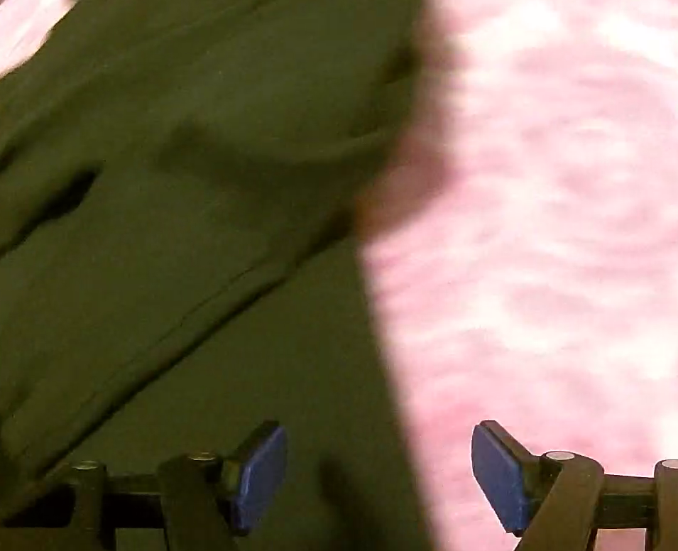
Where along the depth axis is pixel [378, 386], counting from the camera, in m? 0.189 metres
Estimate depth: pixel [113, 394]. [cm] 19.2 centimetres
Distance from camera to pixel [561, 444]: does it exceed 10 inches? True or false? false
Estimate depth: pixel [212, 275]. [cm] 21.8 centimetres
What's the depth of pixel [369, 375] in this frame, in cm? 19.1 centimetres
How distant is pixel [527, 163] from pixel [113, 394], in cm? 19.0 centimetres
